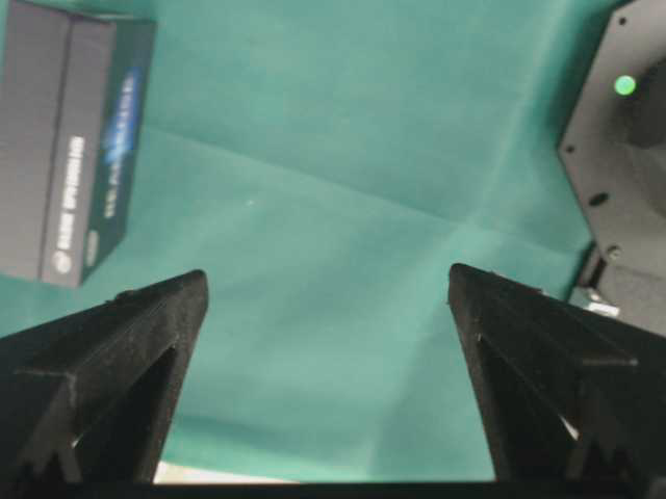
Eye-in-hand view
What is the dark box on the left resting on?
A green cloth

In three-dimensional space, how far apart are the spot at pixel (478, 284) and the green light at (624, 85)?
12.5 inches

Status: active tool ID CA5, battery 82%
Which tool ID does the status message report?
CA5

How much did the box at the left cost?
The photo can't tell us that.

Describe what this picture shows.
Two black gripper fingers reach over a creased teal-green cloth, with a dark box on the left and a grey metal device with a small green dot on the right.

